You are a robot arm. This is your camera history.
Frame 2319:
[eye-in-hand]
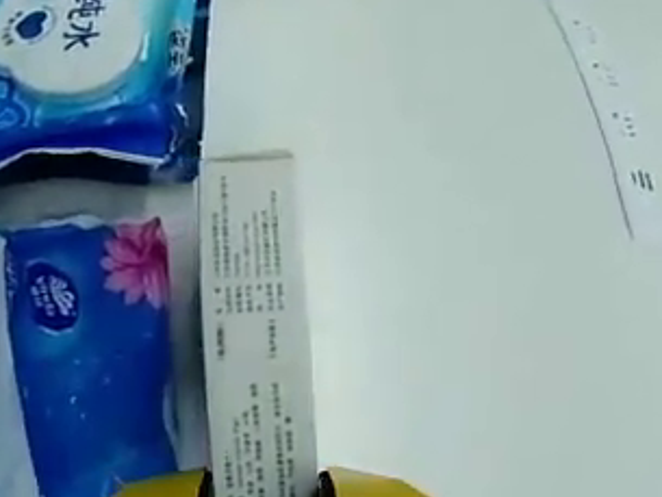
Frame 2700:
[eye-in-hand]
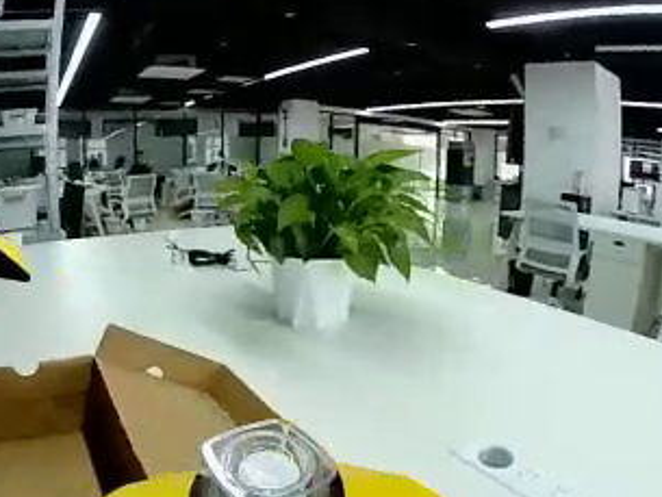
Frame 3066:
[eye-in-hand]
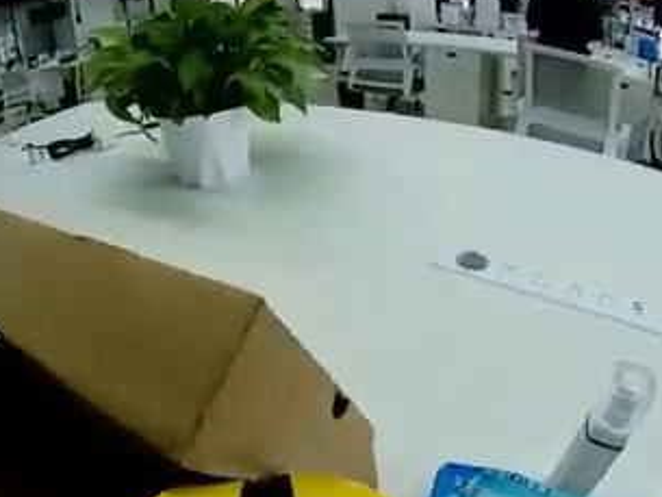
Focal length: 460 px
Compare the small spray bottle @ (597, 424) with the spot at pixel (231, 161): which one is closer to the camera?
small spray bottle @ (597, 424)
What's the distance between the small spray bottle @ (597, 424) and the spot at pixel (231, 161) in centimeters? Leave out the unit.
66.1
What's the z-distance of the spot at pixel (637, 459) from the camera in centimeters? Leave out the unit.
27.7
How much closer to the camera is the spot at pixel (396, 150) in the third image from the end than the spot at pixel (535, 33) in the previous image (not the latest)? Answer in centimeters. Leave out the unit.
432.0
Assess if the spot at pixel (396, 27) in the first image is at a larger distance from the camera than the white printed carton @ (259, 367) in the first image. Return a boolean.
true
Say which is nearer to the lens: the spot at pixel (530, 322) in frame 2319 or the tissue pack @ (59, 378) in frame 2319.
tissue pack @ (59, 378) in frame 2319
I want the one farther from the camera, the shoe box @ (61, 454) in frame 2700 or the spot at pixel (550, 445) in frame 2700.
spot at pixel (550, 445) in frame 2700
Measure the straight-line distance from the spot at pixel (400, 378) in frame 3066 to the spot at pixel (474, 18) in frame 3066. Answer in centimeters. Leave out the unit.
568.9
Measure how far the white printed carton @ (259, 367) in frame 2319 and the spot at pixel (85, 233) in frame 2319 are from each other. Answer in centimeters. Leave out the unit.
6.7
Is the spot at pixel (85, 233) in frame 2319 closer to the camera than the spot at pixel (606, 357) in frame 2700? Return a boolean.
true
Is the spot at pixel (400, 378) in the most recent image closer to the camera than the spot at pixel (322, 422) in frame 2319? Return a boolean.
false
